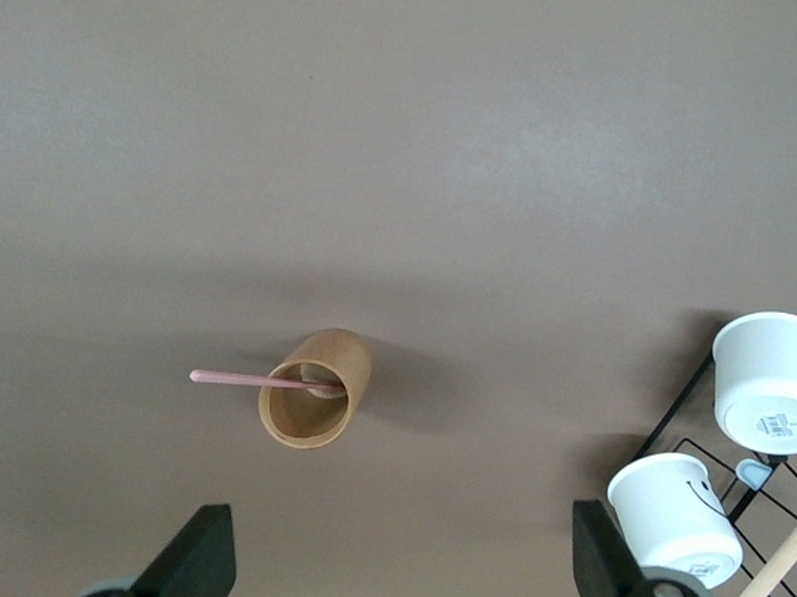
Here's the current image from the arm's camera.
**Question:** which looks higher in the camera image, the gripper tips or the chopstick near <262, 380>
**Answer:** The chopstick near <262, 380>.

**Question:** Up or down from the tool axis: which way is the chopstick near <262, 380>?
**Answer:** Down.

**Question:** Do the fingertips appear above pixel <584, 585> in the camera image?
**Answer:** Yes.

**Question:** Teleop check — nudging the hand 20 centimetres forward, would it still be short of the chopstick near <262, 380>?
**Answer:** Yes.

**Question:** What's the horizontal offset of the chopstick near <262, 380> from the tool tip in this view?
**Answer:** Left: 13.7 centimetres.

